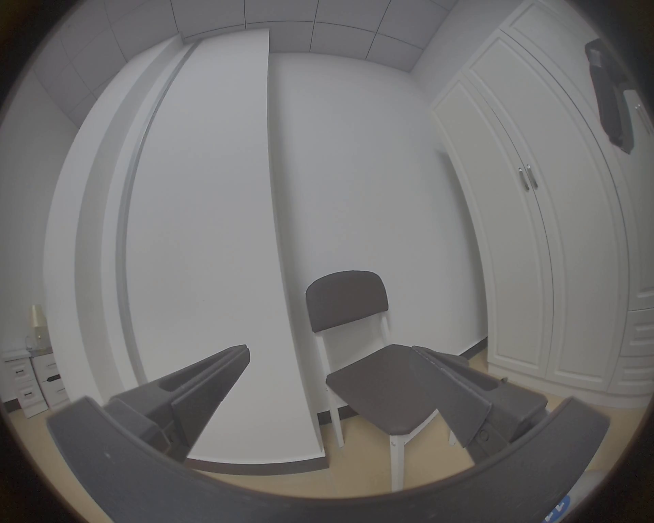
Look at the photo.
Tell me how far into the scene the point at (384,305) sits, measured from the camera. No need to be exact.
Judging by eye, the point at (384,305) is 78 centimetres from the camera.
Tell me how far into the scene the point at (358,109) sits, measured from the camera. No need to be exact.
Judging by eye, the point at (358,109) is 103 centimetres from the camera.
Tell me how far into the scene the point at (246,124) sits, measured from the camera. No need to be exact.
Judging by eye, the point at (246,124) is 57 centimetres from the camera.
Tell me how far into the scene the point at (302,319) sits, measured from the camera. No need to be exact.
Judging by eye, the point at (302,319) is 80 centimetres from the camera.
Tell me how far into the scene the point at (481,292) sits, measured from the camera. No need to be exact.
Judging by eye, the point at (481,292) is 106 centimetres from the camera.
